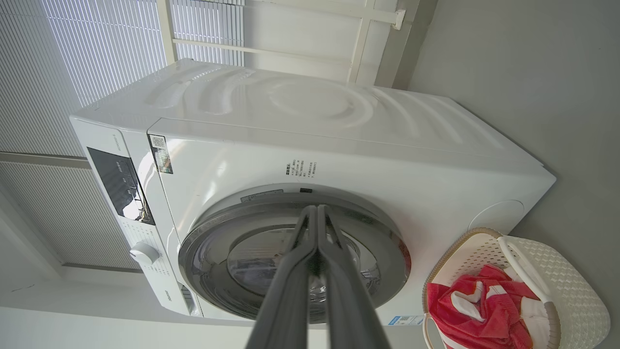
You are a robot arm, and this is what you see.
**What's the depth to pixel (171, 54) (inches)? Round it.**
43 inches.

**how far away is pixel (131, 175) from pixel (102, 279)
[inches] Round it.**
81 inches.

**How much farther into the scene does pixel (102, 279) lie than pixel (517, 251) (inches)? Round it.**
55 inches.

**For this image, determine the depth of pixel (571, 304). [inches] Round it.**
12 inches.

**Between pixel (517, 251) and pixel (571, 304), what's the distance (inches)? Round it.**
4 inches.

